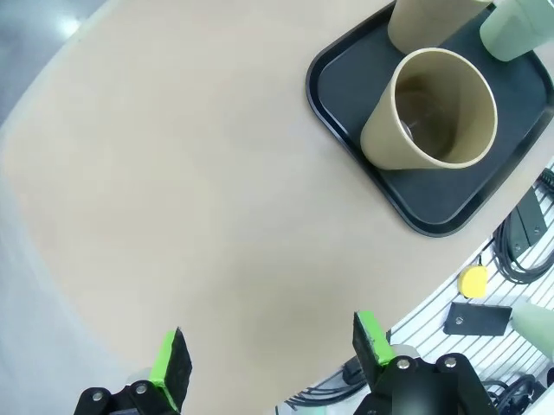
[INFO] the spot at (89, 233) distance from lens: 37.1 cm
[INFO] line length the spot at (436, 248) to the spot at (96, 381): 53.9 cm
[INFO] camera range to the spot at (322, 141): 34.3 cm
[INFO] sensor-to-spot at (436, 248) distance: 34.3 cm
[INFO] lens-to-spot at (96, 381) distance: 39.5 cm
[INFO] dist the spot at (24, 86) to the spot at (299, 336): 56.8 cm
